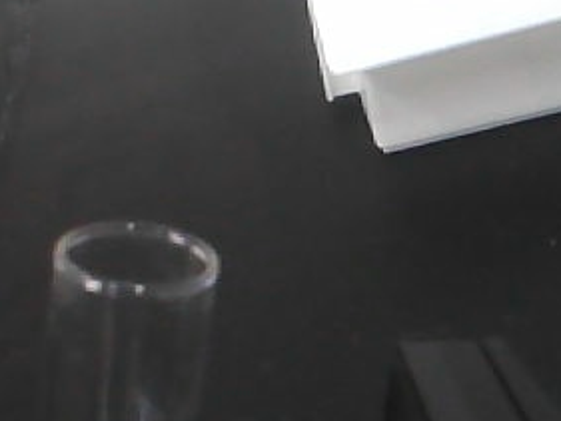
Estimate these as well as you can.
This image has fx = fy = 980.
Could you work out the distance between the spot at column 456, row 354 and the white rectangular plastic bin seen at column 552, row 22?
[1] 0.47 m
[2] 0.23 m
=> 2
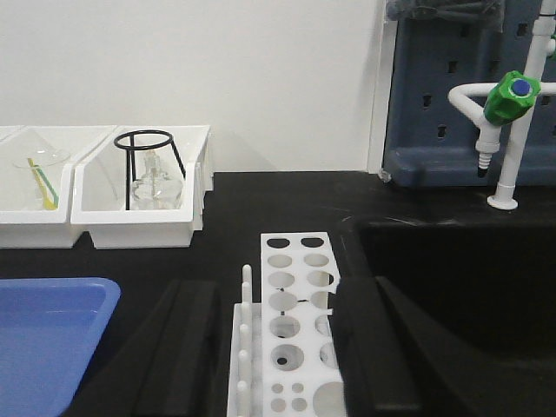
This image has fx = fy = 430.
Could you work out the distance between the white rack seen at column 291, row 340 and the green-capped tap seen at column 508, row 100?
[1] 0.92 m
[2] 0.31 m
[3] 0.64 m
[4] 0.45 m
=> 2
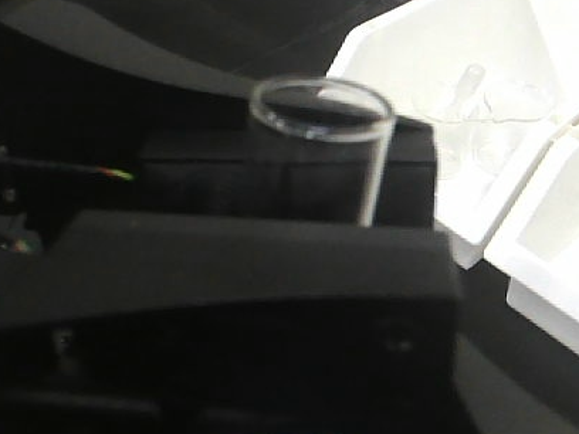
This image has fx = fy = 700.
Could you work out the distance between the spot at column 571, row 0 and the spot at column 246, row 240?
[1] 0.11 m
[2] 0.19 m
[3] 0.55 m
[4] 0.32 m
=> 3
